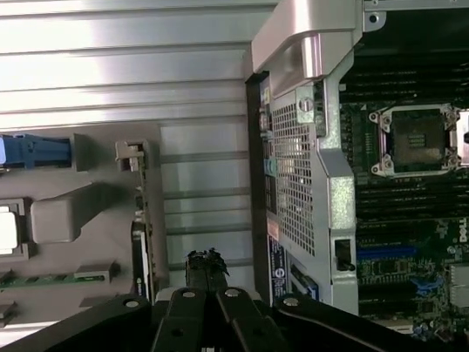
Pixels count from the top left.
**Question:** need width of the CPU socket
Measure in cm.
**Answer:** 8.2 cm.

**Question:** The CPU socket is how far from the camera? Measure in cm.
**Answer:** 35.9 cm.

